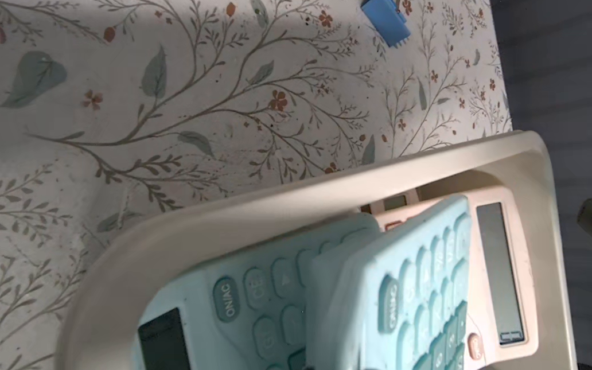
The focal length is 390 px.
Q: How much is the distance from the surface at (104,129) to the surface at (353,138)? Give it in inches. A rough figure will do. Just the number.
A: 8
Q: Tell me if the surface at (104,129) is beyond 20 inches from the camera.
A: no
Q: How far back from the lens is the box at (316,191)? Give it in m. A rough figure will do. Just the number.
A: 0.13
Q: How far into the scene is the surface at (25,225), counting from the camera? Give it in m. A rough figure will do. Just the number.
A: 0.20
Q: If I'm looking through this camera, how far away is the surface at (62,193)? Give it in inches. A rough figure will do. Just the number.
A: 8
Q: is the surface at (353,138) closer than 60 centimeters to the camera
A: yes
